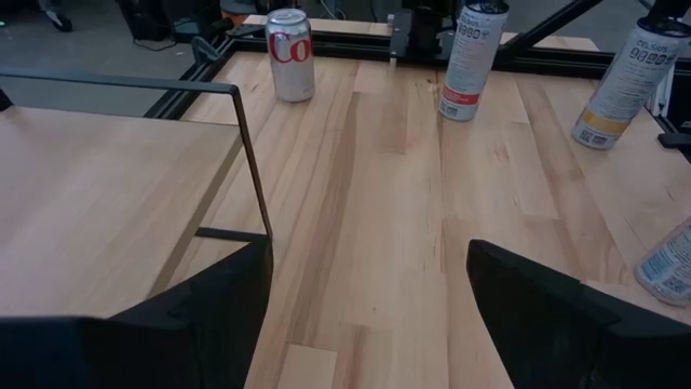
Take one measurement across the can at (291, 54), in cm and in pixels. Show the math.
Real size ≈ 6.1 cm
Endpoints: (270, 58), (312, 52)
Apparent size = sqrt((312 - 270)^2 + (58 - 52)^2) = 42 px
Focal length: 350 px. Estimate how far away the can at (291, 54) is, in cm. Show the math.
Distance from the camera = focal length * real size / apparent size = 350 * 6.1 / 42 = 50.8 cm
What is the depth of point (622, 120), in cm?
44.9
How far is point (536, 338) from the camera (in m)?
0.076
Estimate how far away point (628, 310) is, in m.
0.064
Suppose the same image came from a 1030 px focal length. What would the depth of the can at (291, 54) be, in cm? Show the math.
Distance from the camera = focal length * real size / apparent size = 1030 * 6.1 / 42 = 149.6 cm
